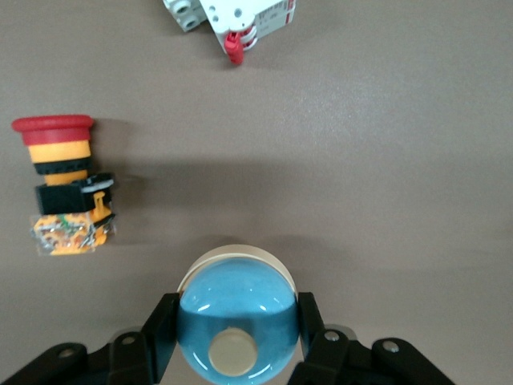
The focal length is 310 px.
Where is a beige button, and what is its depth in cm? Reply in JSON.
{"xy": [234, 350], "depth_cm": 12.1}
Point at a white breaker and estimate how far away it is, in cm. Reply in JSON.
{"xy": [248, 19], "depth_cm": 14.6}
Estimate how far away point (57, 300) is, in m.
0.207
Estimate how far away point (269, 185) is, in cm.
19.2
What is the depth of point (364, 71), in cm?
18.1
